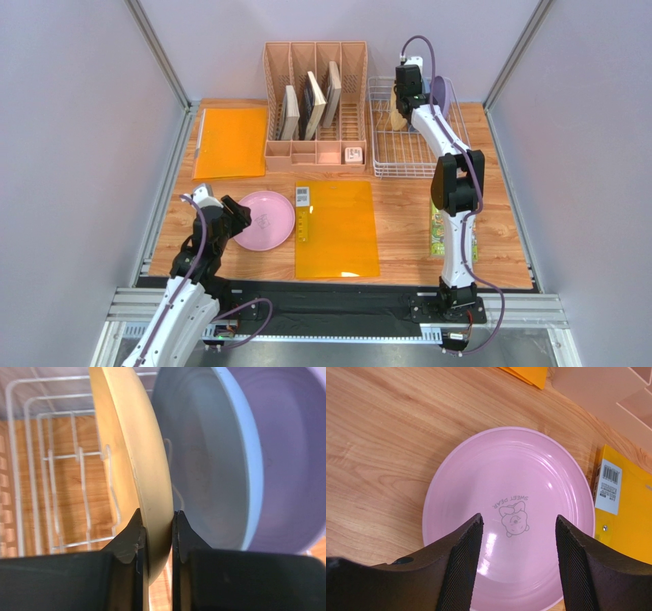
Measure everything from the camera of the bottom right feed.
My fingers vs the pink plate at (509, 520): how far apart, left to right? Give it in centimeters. Left by 1.2 cm
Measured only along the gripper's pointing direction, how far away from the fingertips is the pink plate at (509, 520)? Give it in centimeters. Roughly 5.1 cm
